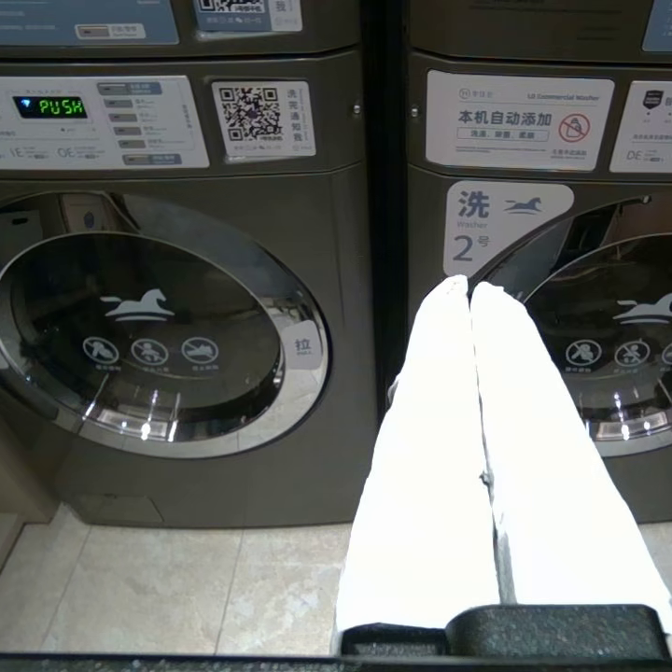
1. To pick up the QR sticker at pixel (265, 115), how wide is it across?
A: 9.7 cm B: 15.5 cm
A: 9.7 cm
